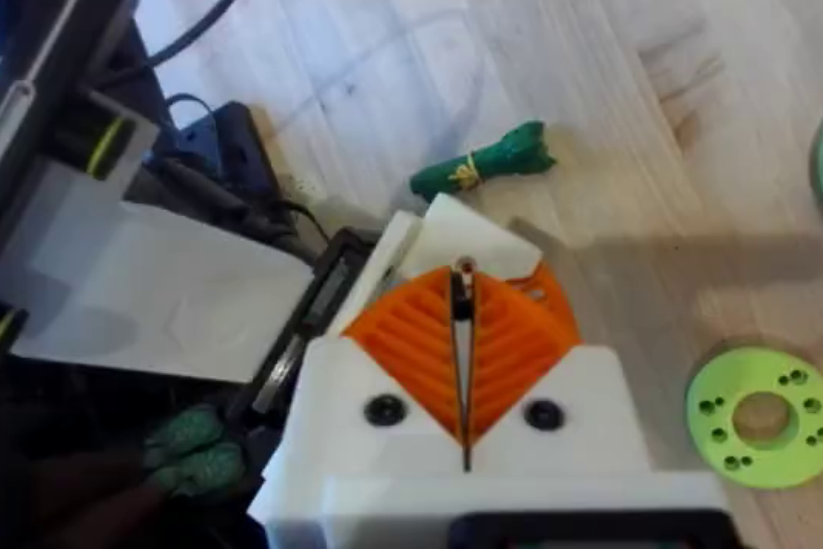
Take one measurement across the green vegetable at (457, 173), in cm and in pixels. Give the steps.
Physical size ≈ 9.9 cm
Edges: (410, 189), (544, 144)
Size in the image = √((544 − 410)² + (189 − 144)²) = 141 px
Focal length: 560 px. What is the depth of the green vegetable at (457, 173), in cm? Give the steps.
Depth = focal length × physical size / size in the image = 560 × 9.9 / 141 = 39.3 cm
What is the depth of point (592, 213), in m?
0.40
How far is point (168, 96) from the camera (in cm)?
48.2
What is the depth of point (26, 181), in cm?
15.7
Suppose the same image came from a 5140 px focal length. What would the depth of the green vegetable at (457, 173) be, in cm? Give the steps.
Depth = focal length × physical size / size in the image = 5140 × 9.9 / 141 = 360.9 cm
